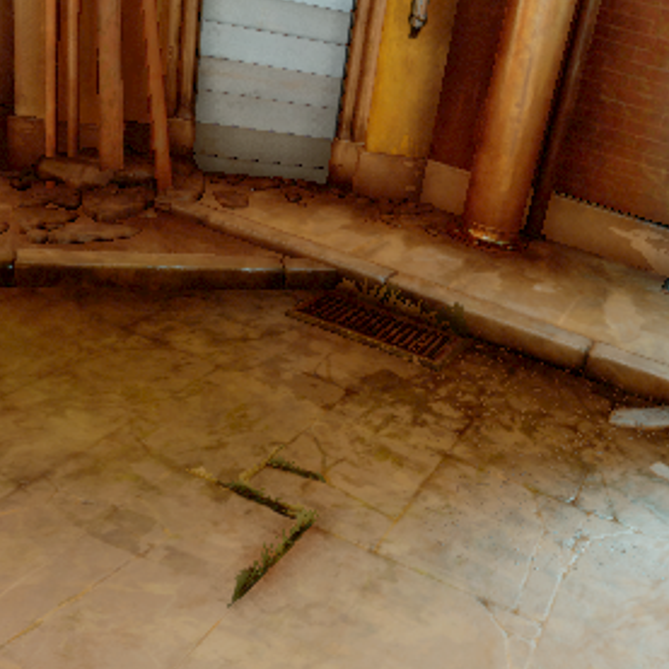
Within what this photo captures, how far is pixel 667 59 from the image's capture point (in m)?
5.73

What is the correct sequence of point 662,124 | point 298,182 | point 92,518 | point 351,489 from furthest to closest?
point 298,182 → point 662,124 → point 351,489 → point 92,518

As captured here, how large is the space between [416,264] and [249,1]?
8.55ft

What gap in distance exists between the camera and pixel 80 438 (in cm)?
388

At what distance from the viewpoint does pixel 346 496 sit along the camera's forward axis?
3.67 meters

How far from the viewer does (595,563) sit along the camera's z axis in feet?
11.1

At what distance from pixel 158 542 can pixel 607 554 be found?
6.36ft

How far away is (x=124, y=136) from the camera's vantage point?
6.40 m

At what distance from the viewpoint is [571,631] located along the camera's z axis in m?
3.04

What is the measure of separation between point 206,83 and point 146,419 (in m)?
3.66

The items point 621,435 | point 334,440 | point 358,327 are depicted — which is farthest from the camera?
point 358,327

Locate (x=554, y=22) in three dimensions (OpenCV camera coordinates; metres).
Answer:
(1.67, -2.36, 5.51)

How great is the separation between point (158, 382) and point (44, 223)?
186cm

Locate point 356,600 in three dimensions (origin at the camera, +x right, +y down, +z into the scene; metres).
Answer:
(0.12, 1.03, 3.12)

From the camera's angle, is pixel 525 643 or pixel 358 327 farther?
pixel 358 327

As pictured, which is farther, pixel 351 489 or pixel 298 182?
pixel 298 182

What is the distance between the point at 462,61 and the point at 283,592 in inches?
197

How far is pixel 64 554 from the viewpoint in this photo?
324 cm

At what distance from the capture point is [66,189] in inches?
241

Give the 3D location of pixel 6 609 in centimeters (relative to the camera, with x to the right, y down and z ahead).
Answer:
(-106, 93, 300)

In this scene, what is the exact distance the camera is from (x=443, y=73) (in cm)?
671

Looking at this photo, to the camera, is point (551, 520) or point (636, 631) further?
point (551, 520)

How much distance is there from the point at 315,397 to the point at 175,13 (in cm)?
359
